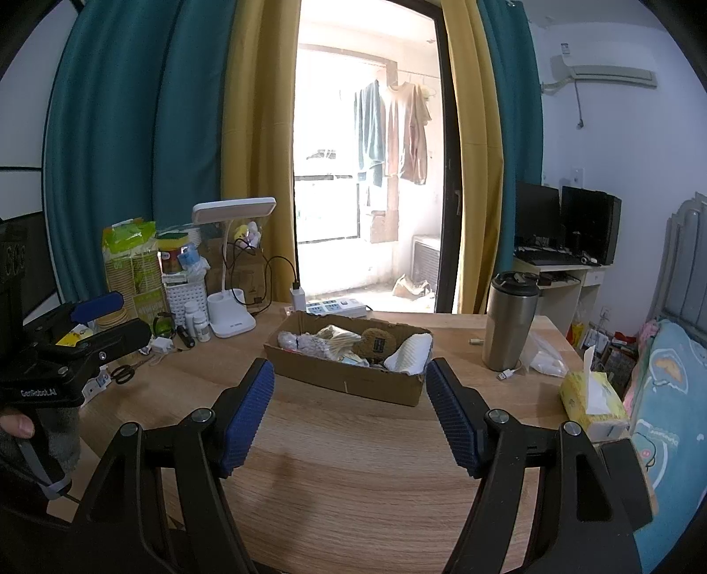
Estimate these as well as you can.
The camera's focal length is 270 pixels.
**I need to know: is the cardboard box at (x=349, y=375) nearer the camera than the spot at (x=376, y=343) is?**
yes

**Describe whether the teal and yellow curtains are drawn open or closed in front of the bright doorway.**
The curtains are drawn open to the sides of the doorway.

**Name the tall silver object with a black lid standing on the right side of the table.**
A metal tumbler

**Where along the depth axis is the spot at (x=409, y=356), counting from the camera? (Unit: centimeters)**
37.7 cm

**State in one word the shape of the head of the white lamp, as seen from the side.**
Rectangular

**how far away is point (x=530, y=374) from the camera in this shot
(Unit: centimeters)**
39.5 cm

